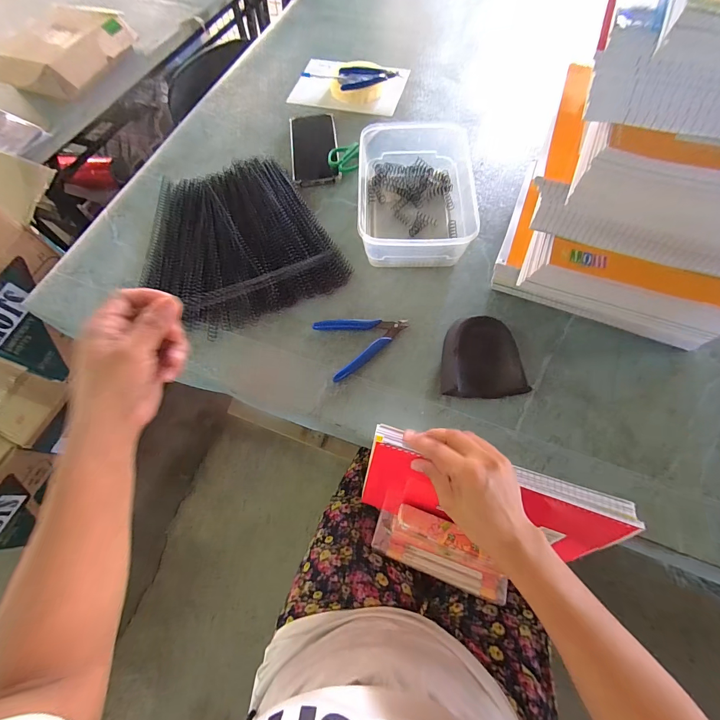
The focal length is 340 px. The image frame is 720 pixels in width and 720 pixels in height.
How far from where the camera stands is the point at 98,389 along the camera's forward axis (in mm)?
254

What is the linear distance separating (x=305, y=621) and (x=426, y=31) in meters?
1.182

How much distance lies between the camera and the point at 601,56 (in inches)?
9.22

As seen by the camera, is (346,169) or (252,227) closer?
(252,227)

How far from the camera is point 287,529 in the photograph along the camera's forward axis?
1156 millimetres

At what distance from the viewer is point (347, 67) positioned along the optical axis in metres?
0.686

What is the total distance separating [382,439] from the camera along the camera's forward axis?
339 mm

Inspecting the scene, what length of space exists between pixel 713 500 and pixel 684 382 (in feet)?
0.429

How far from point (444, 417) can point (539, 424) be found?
109 millimetres

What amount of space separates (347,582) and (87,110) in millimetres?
1327

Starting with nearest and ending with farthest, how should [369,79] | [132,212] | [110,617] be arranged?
1. [110,617]
2. [132,212]
3. [369,79]

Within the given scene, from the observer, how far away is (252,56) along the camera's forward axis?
76.6cm

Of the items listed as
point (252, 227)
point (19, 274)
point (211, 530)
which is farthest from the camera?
point (211, 530)

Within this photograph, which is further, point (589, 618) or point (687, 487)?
point (687, 487)

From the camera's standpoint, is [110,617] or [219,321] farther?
[219,321]

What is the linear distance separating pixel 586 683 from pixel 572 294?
13.69 inches

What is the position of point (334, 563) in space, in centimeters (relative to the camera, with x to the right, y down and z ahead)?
(-3.6, 28.3, 46.9)

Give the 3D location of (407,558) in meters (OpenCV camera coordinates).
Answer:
(0.066, 0.275, 0.466)

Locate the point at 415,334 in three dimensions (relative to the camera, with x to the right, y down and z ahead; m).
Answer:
(0.073, -0.033, 0.444)

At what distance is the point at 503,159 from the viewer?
1.916ft

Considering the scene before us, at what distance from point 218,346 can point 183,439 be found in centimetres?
102.3

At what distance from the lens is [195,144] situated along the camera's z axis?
635 mm

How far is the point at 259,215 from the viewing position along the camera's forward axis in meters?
0.516
